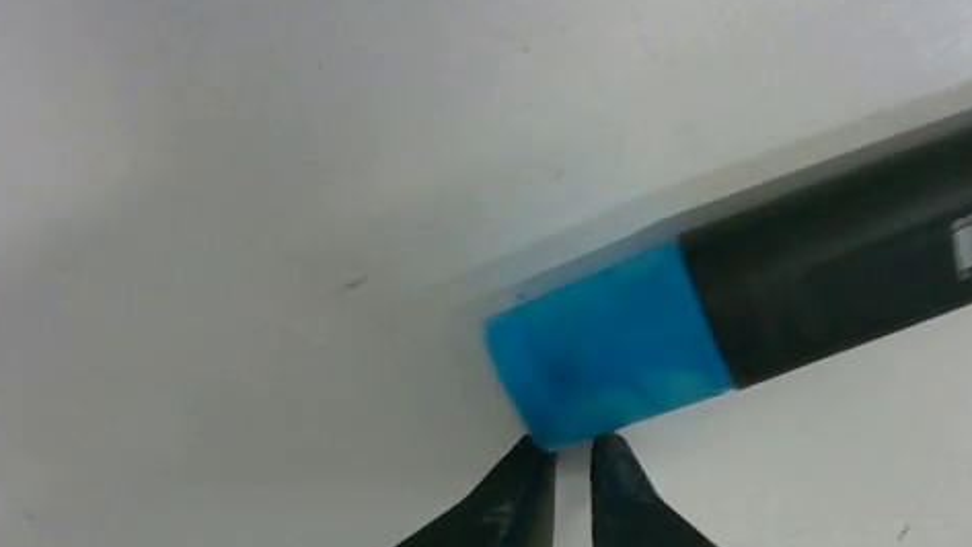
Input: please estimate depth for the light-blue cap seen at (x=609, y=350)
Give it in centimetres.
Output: That's 12.1 centimetres.
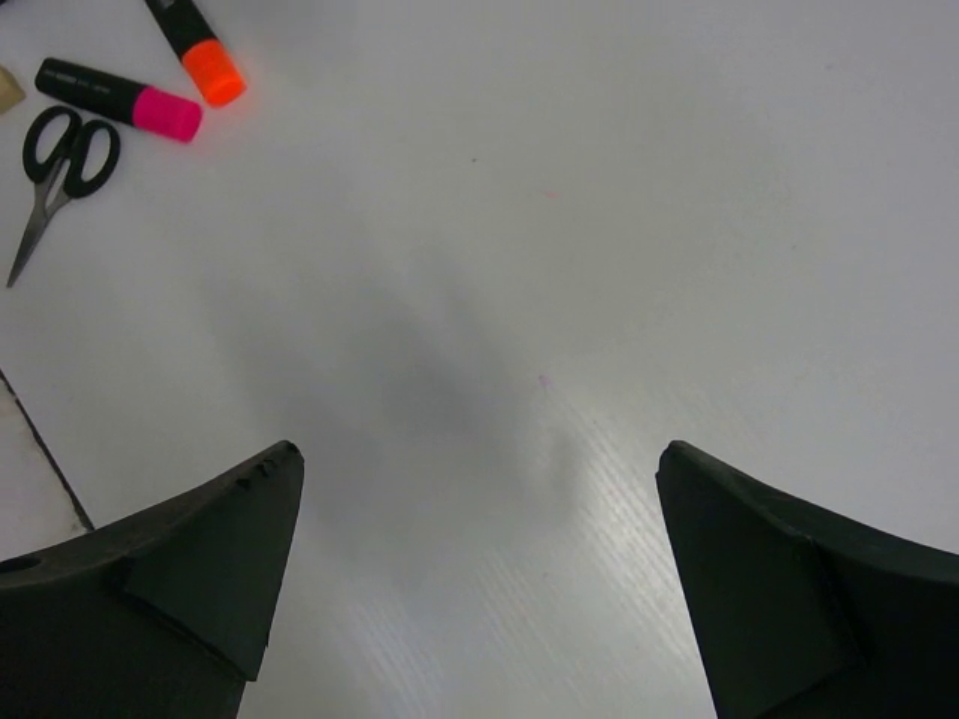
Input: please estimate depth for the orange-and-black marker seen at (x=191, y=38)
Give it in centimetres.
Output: That's 35.2 centimetres.
